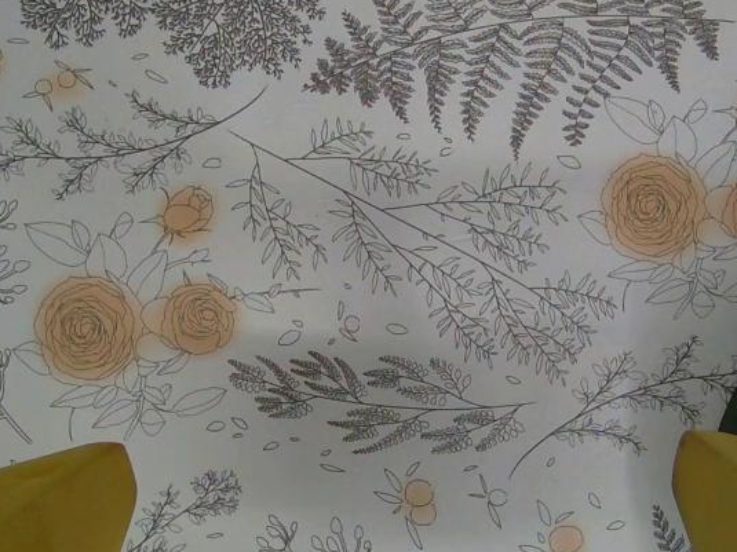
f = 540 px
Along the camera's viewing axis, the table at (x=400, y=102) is 200 millimetres out.
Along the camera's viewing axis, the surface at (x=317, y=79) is 201 millimetres out.
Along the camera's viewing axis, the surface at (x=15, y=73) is 203 millimetres out.
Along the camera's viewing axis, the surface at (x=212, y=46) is 202 millimetres out.
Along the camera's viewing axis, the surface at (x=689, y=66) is 198 millimetres out.
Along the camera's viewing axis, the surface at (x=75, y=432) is 202 millimetres out.
